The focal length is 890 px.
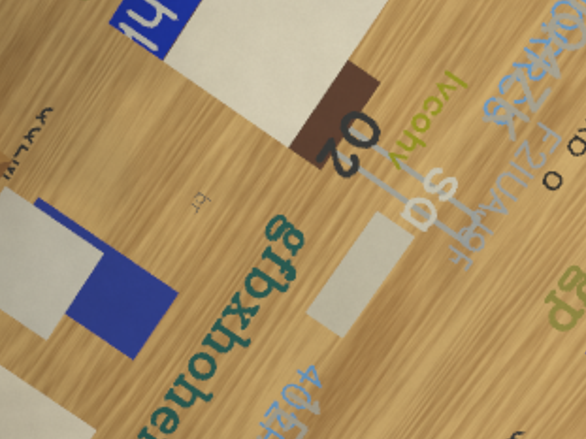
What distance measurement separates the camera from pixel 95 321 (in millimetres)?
290

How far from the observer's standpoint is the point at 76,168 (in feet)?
0.934

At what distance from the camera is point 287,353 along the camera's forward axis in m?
0.285

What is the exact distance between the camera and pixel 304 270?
0.280m

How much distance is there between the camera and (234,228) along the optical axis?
0.281 metres

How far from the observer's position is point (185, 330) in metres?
0.287
